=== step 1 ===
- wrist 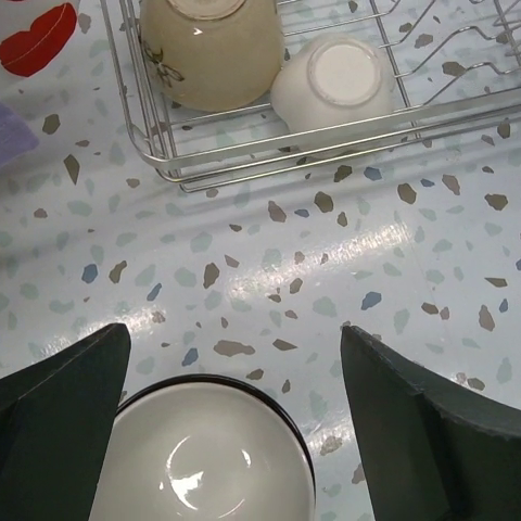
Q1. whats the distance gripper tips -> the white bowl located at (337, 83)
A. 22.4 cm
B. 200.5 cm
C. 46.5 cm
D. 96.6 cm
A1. A

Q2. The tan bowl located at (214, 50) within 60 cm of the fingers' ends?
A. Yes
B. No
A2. A

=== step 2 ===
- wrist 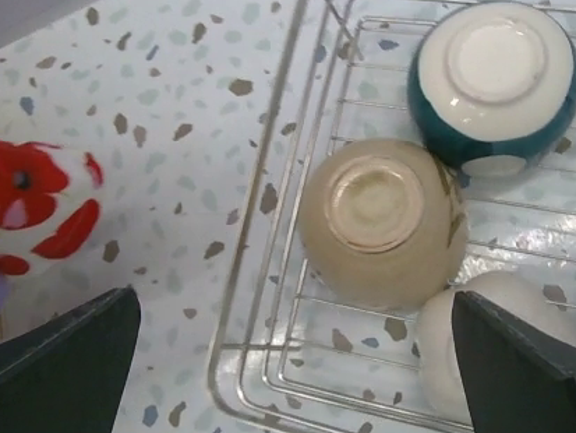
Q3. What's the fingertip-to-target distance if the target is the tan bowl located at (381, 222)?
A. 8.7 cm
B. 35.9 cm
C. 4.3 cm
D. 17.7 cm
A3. D

